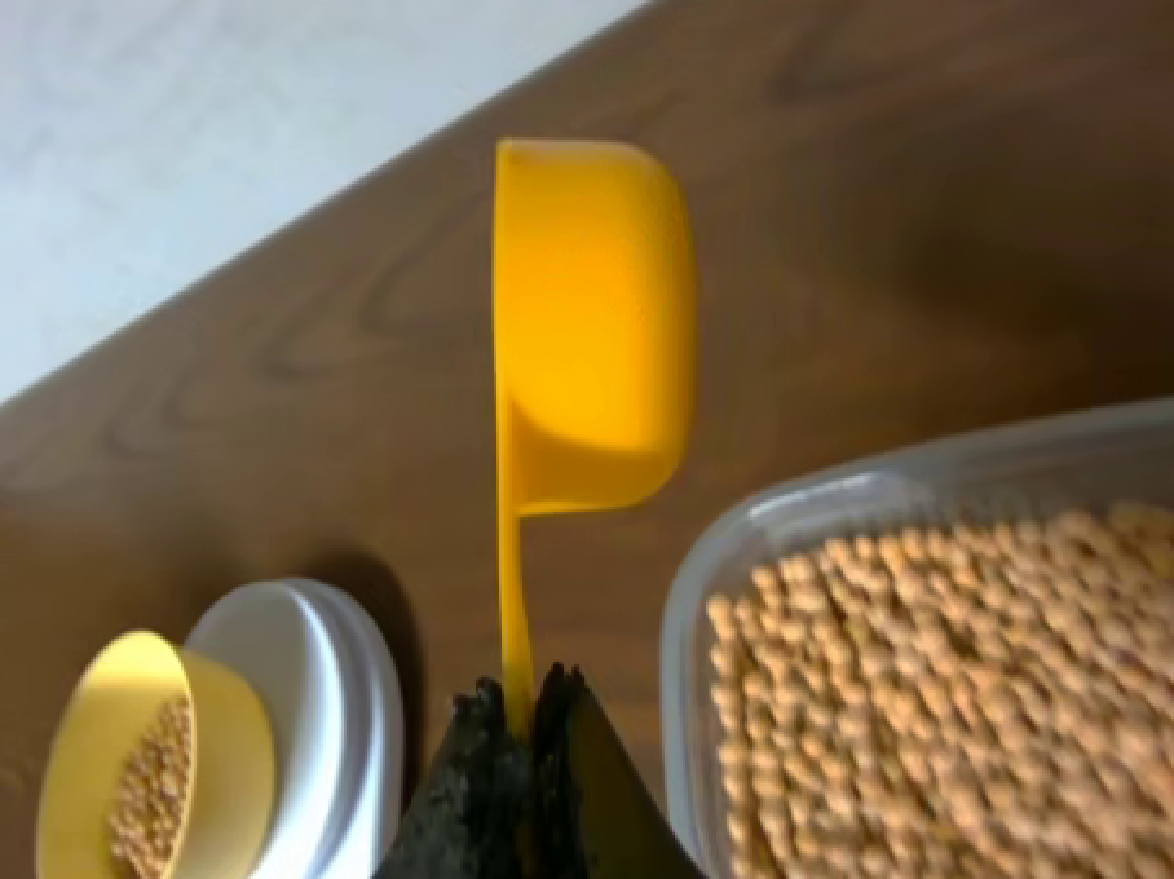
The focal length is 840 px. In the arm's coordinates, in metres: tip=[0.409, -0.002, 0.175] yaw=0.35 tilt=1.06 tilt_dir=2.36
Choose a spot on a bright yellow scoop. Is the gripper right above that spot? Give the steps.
Bright yellow scoop: pixel (596, 262)
Where the gripper would land: (852, 834)
Offset right in the picture ≈ 0.017 m (as if seen from straight overhead; perspective puts the point's pixel left of the landing spot)
Offset up in the picture ≈ 0.064 m
Picture right, in the arm's axes = (cos(yaw), sin(yaw)) = (cos(0.35), sin(0.35)) = (0.939, 0.343)
Picture up, in the arm's axes = (-sin(yaw), cos(yaw)) = (-0.343, 0.939)
Move = offset right · picture right + offset up · picture up = 0.017 · (0.939, 0.343) + 0.064 · (-0.343, 0.939) = (-0.006, 0.066) m
New position = tip + move = (0.409, -0.002) + (-0.006, 0.066) = (0.403, 0.064) m
Length of the move = √((-0.006)² + 0.066²) = 0.066 m
Lined up (within 0.02 m)? 0.066 ≥ 0.02, so no
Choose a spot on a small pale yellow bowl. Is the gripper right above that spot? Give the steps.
Small pale yellow bowl: pixel (140, 673)
Where the gripper would land: (852, 834)
Offset right in the picture ≈ -0.288 m
Offset up in the picture ≈ 0.072 m
Picture right, in the arm's axes = (cos(yaw), sin(yaw)) = (cos(0.35), sin(0.35)) = (0.939, 0.343)
Picture up, in the arm's axes = (-sin(yaw), cos(yaw)) = (-0.343, 0.939)
Move = offset right · picture right + offset up · picture up = -0.288 · (0.939, 0.343) + 0.072 · (-0.343, 0.939) = (-0.295, -0.031) m
New position = tip + move = (0.409, -0.002) + (-0.295, -0.031) = (0.114, -0.033) m
Length of the move = √((-0.295)² + (-0.031)²) = 0.297 m
Lined up (within 0.02 m)? 0.297 ≥ 0.02, so no
